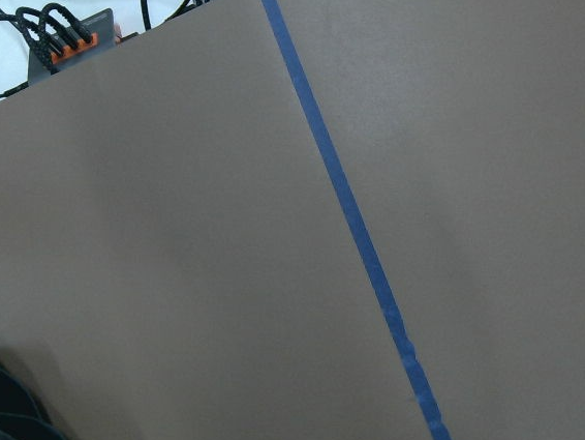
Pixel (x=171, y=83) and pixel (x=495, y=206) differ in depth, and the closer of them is pixel (x=495, y=206).
